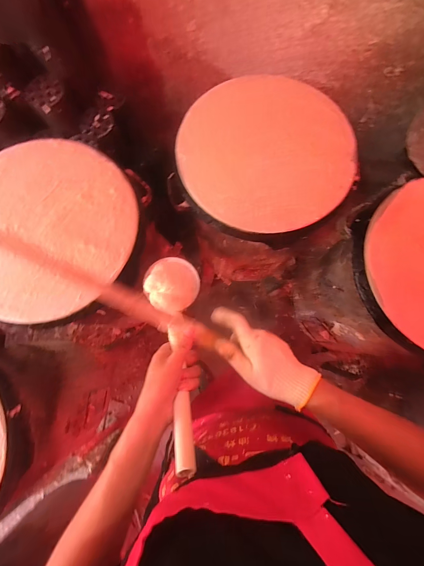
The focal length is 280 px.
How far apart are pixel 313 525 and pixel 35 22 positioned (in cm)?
106.6

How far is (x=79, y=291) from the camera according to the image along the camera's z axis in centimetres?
51.2

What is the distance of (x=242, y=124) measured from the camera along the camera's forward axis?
1.926 feet

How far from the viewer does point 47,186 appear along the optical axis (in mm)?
560

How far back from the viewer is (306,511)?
0.212m

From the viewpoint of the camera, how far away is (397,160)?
1.191 m

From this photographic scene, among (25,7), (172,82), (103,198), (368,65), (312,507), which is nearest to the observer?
(312,507)

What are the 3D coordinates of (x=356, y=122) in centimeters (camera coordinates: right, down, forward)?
(60.3, -66.8, 114.3)

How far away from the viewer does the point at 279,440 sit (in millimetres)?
385

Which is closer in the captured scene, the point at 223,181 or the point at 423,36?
the point at 223,181

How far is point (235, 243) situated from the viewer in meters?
0.665

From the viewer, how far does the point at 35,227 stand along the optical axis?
0.538 m

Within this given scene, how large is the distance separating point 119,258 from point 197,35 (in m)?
0.866

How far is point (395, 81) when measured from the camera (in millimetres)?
970

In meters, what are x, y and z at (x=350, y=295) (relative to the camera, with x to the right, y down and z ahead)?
(0.315, 0.029, 0.626)

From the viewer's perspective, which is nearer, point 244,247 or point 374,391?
point 244,247

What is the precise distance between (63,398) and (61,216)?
0.443m

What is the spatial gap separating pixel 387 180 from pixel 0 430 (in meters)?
1.587

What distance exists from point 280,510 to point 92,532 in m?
0.201

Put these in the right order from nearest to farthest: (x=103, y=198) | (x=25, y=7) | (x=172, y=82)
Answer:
(x=103, y=198) → (x=25, y=7) → (x=172, y=82)

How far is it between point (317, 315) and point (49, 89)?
98.7 cm

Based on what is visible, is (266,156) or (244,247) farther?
(244,247)

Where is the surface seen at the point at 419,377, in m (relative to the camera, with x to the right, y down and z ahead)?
(0.556, 0.252, 0.737)
